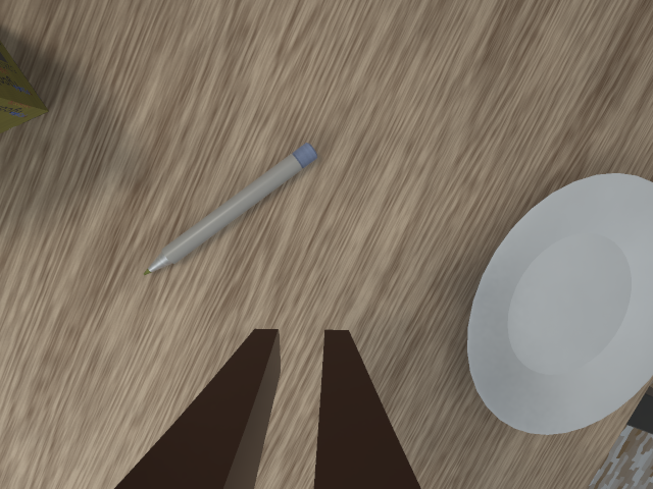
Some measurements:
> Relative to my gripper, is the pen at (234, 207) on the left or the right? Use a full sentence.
With respect to the fingers, the pen at (234, 207) is located on the left.
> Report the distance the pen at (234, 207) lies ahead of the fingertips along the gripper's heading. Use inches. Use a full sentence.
Along the gripper's pointing direction, the pen at (234, 207) lies ahead of the fingertips by 3.8 in.
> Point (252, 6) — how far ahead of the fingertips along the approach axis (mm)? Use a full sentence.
The forward distance from the fingertips along the tool axis to point (252, 6) is 117 mm.
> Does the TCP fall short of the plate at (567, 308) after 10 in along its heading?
no
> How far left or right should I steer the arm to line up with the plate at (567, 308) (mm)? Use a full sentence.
The lateral shift required before the jaws line up with the plate at (567, 308) is 194 mm to the right.
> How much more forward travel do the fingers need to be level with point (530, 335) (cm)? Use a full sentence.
Along where the gripper points, the separation between its tips and point (530, 335) is 15.3 cm.
